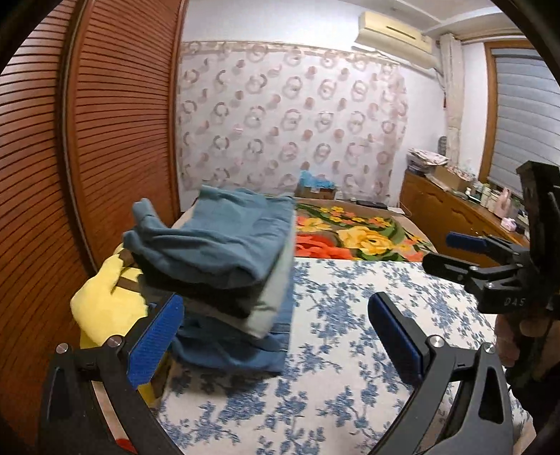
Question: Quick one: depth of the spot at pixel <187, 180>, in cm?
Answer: 209.9

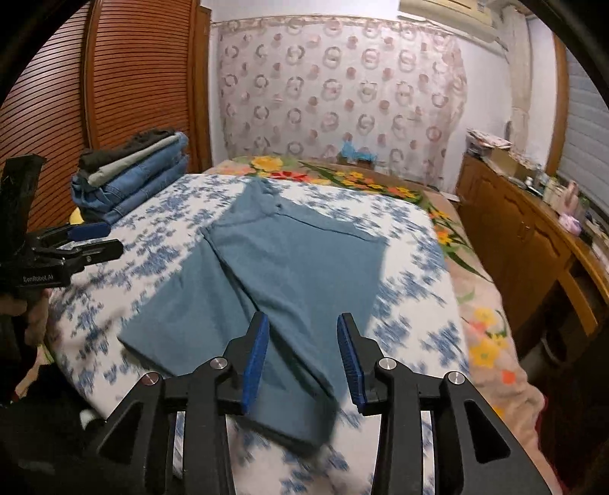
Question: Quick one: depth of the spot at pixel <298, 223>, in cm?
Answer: 32.6

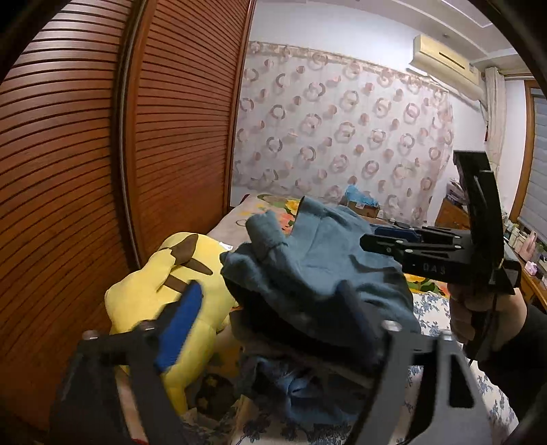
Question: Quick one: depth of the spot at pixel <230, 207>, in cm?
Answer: 130.4

